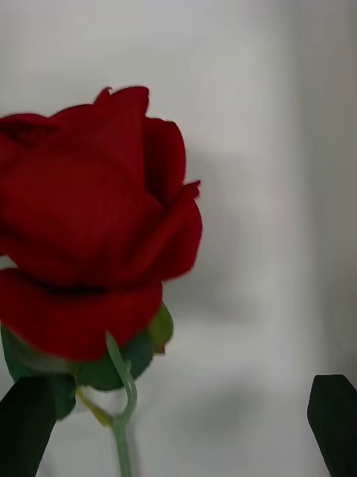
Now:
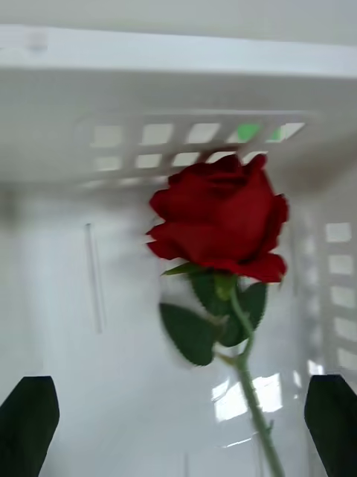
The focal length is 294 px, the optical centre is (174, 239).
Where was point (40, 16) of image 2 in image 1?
out of view
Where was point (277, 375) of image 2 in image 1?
out of view
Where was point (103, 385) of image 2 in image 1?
out of view
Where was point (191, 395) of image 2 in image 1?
out of view
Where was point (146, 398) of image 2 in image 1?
out of view
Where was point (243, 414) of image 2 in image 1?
out of view
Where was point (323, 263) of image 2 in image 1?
out of view
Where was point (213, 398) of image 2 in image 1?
out of view
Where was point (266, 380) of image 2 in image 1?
out of view
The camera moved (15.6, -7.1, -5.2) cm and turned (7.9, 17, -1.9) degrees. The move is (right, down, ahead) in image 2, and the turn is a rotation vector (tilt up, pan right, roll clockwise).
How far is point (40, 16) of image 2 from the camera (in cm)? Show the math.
Same point in image 1: out of view, so can't triangulate
Estimated depth ≈ 20.2 cm
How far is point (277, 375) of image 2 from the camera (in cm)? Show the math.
Same point in image 1: out of view, so can't triangulate
Estimated depth ≈ 23.5 cm
